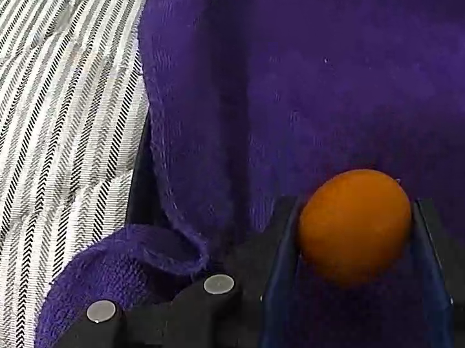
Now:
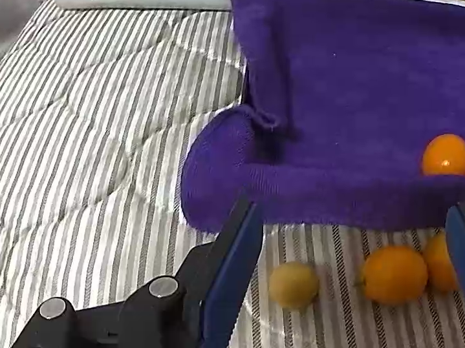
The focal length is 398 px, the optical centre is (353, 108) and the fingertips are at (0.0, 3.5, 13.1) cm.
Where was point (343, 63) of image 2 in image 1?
[338, 78]
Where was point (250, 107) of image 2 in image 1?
[145, 228]
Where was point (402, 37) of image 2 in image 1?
[432, 32]
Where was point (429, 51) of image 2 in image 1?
out of view
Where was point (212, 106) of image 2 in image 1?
[106, 171]
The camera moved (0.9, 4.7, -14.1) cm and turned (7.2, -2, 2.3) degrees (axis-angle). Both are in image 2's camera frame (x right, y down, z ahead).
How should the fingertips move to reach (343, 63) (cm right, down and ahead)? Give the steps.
In image 1: (338, 78)
Lens distortion: small
With the camera's turn undone = (338, 78) rotated by (-7.2, 2, -2.3) degrees = (352, 128)
Shift in y = 128 - 63 = 65 px
Pixels from centre = 128 - 108 = 20 px
Depth = (focal length · move down - pixels from centre · move ahead) / shift = (398 · 4.7 - 20 · (-14.1)) / 65 = (1870.6 - (-282)) / 65 = 2152.6 / 65 = 33.1 cm
Right of the camera = (x - centre x) · depth / focal length = (343 - 353) · 33.1 / 398 = -0.8 cm
Down from the camera = (y - centre y) · depth / focal length = (63 - 108) · 33.1 / 398 = -3.7 cm
Offset = (right, down, depth) - fingertips = (-0.8, -3.7, 33.1) - (0.0, 3.5, 13.1) = (-0.8, -7.2, 20.0) cm
If I closed now, would that point be between the fingertips? no
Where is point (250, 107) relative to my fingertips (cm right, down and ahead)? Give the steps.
In image 1: (145, 228)
Lens distortion: large, but it has little effect on this depth
With the camera's turn undone = (145, 228) rotated by (-7.2, 2, -2.3) degrees = (159, 291)
Shift in y = 291 - 107 = 184 px
Pixels from centre = 291 - 108 = 183 px
Depth = (focal length · move down - pixels from centre · move ahead) / shift = (398 · 4.7 - 183 · (-14.1)) / 184 = (1870.6 - (-2580.3)) / 184 = 4450.9 / 184 = 24.2 cm
Right of the camera ≈ -6.4 cm
Down from the camera ≈ 0.0 cm
Offset = (right, down, depth) - fingertips = (-6.4, 0.0, 24.2) - (0.0, 3.5, 13.1) = (-6.4, -3.5, 11.1) cm
If I closed now, would that point be between the fingertips? no
